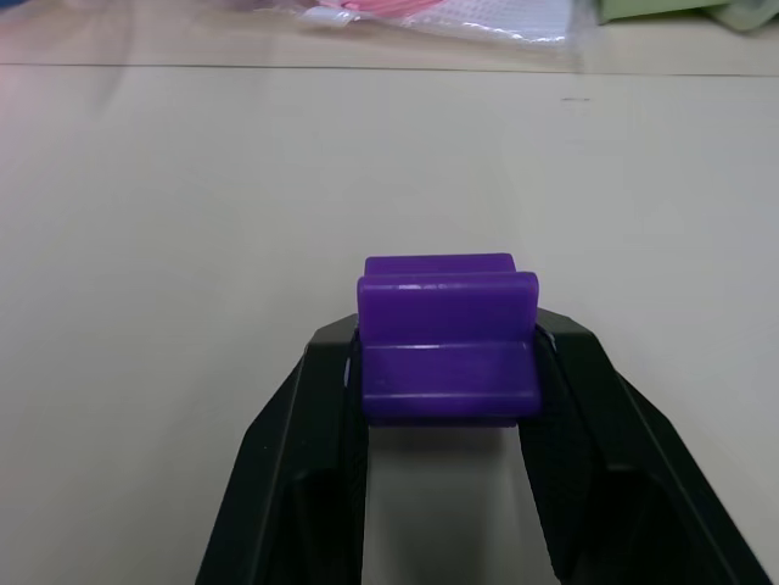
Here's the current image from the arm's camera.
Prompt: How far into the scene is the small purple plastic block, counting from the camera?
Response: approximately 8.0 centimeters

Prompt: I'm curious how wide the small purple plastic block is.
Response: approximately 2.9 centimeters

